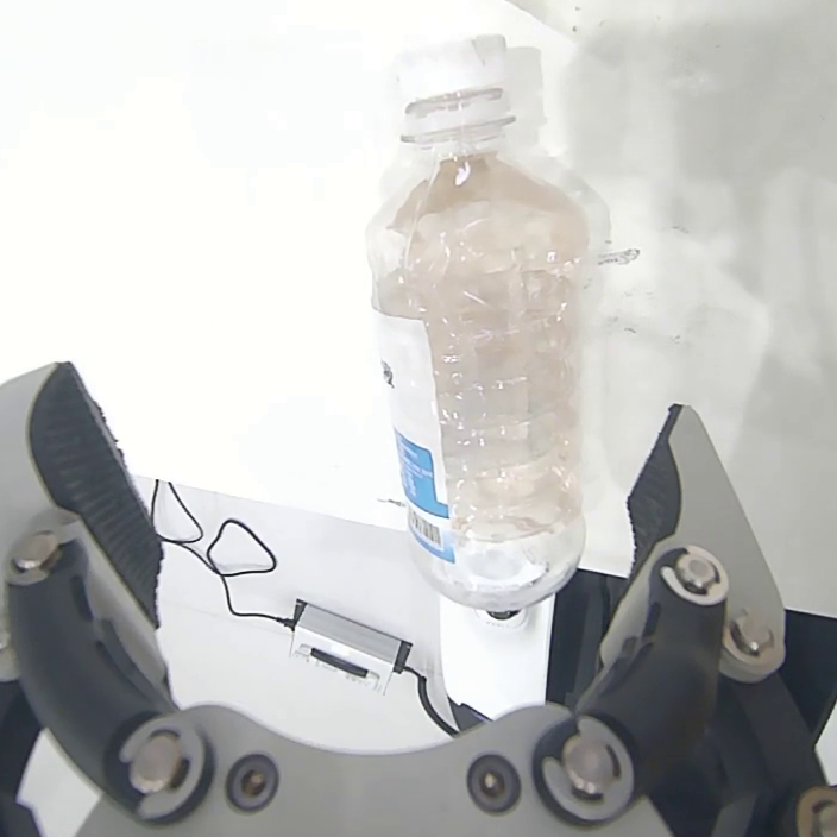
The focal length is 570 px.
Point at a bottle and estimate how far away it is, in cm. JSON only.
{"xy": [482, 244], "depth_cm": 15.3}
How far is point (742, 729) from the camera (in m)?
0.07
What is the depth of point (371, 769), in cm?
5.8
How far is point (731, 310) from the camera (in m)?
0.19
